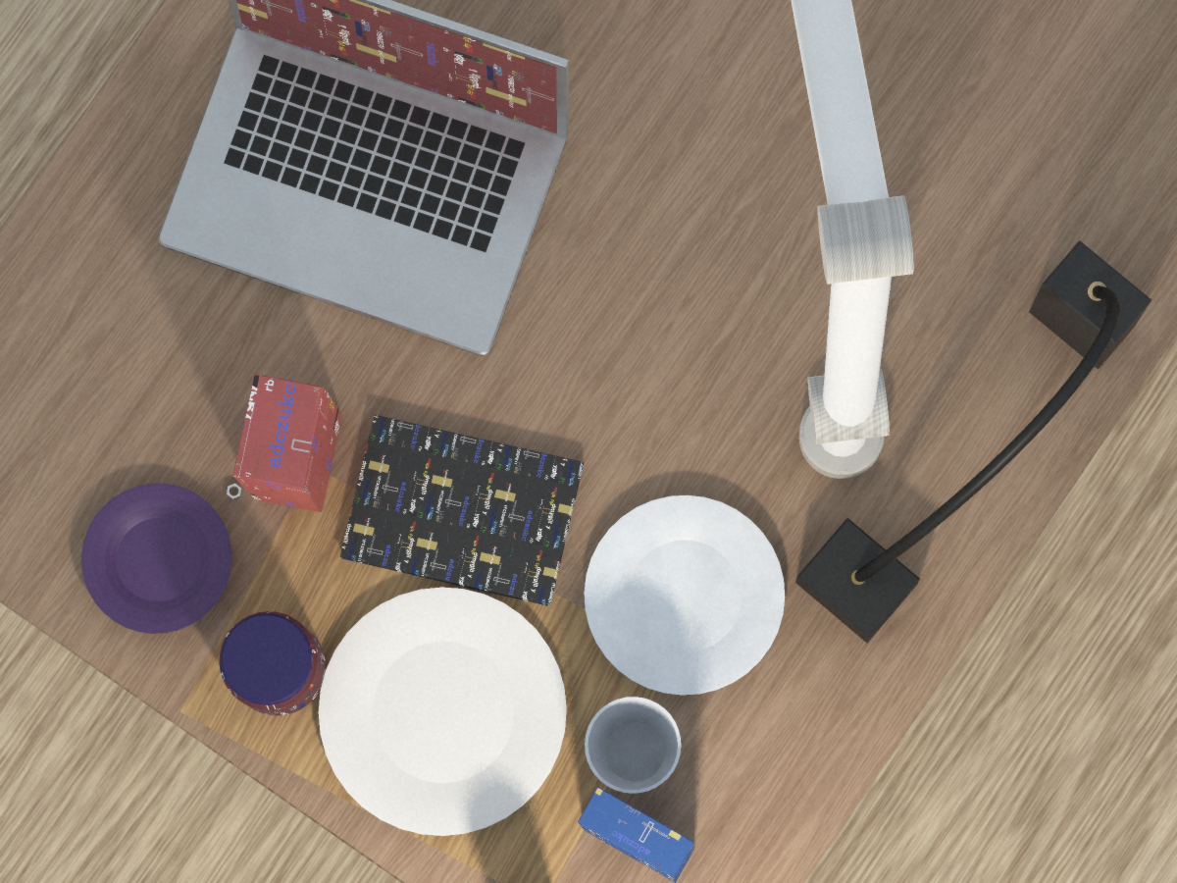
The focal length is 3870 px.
Range to the book at 462,510 (meters)?
Approximately 3.60 meters
Range to the plate at 684,595 (meters)?
Approximately 3.59 meters
Range to the jar at 272,663 (meters)?
Approximately 3.50 meters
Range to the box at 287,442 (meters)?
Approximately 3.45 meters
Range to the surface at 1074,546 (meters)?
Approximately 4.26 meters
Range to the surface at 445,493 (meters)?
Approximately 3.60 meters
Tell me the distance from the camera to the surface at 412,323. (in meters)
Approximately 3.63 meters
Is the surface at 225,880 nearer to the camera than the surface at 208,33, or the other way round?
The surface at 208,33
